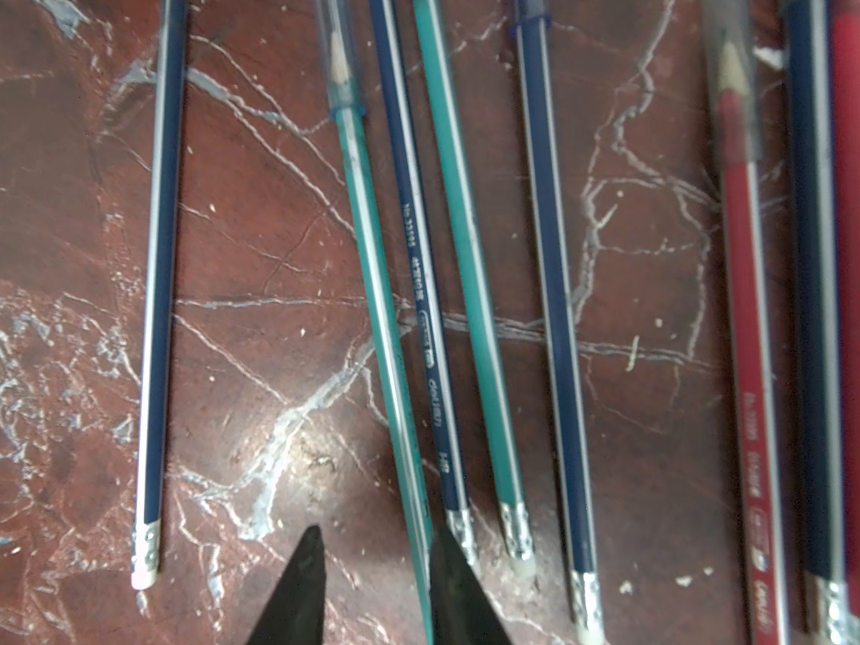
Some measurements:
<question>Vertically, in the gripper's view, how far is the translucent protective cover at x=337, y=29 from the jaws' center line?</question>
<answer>3.9 inches up</answer>
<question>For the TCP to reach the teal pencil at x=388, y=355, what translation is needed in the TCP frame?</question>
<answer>0.1 inches right, 0.9 inches up, 1.5 inches forward</answer>
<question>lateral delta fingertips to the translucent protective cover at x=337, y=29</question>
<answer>0.5 inches left</answer>
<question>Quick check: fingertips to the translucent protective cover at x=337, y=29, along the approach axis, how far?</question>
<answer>Around 2.9 inches</answer>
